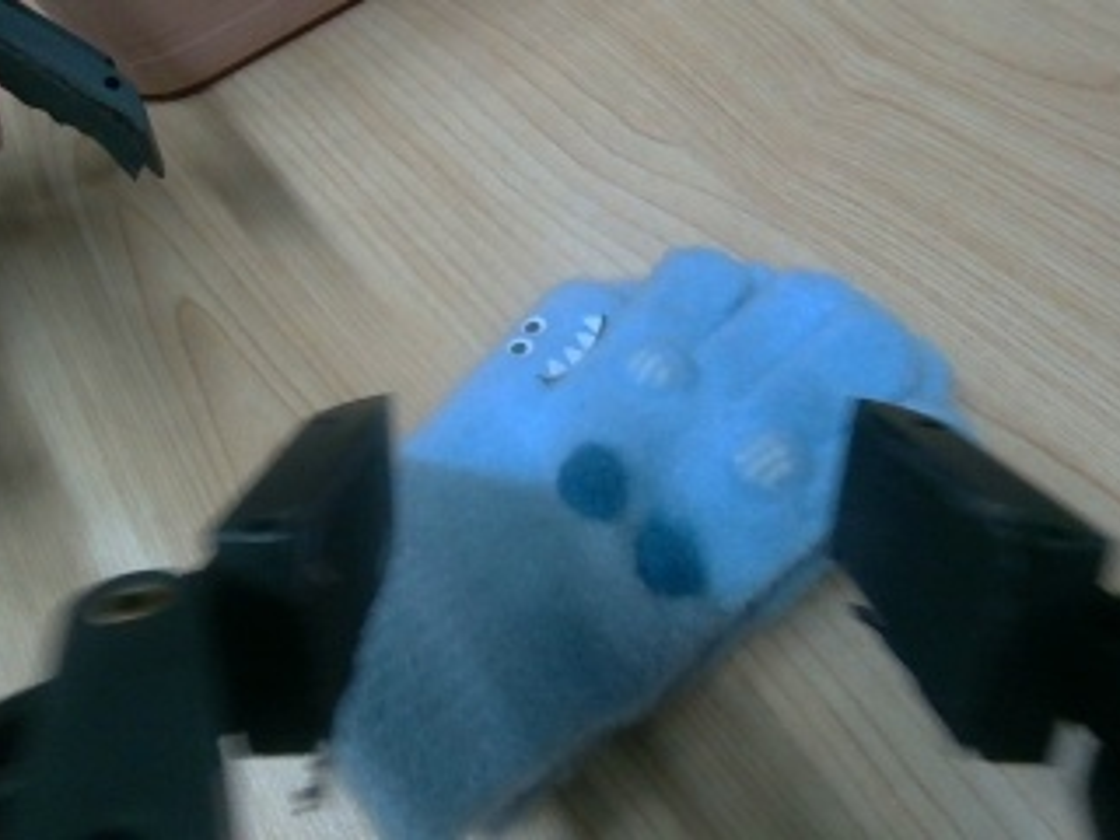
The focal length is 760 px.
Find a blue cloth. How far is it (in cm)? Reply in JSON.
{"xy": [621, 463], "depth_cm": 14.1}
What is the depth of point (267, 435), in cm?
18.2
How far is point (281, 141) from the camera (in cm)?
23.0
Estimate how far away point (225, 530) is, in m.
0.069
